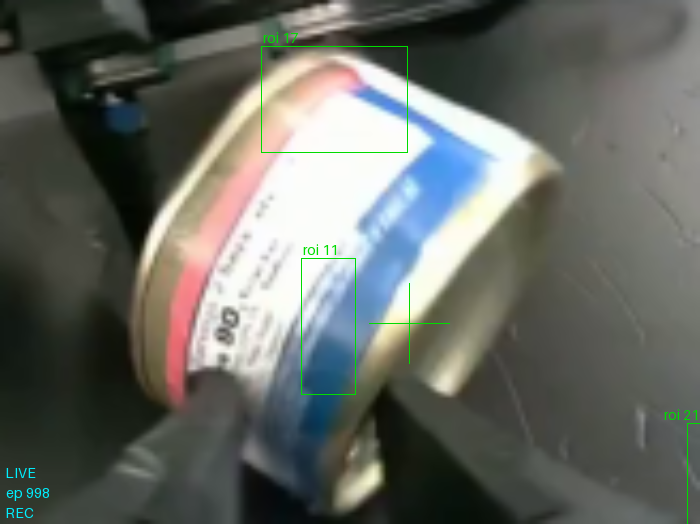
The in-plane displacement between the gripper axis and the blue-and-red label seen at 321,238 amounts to 0.1 cm left and 2.7 cm up.
